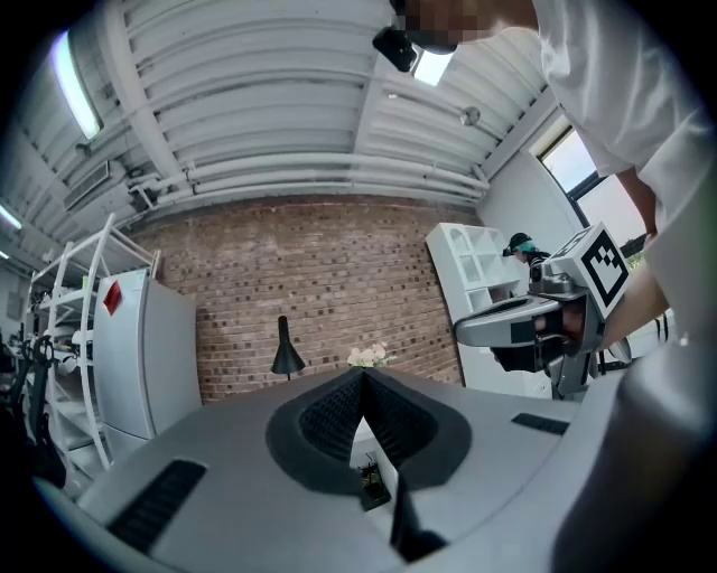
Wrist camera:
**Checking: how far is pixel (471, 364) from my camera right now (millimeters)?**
1210 millimeters.

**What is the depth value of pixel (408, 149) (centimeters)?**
163.9 centimeters.

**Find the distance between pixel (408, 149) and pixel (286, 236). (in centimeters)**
170.3 centimeters.

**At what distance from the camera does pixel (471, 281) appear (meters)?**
1.300 meters.

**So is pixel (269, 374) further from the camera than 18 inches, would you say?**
Yes.

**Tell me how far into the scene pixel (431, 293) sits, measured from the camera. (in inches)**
60.2 inches.

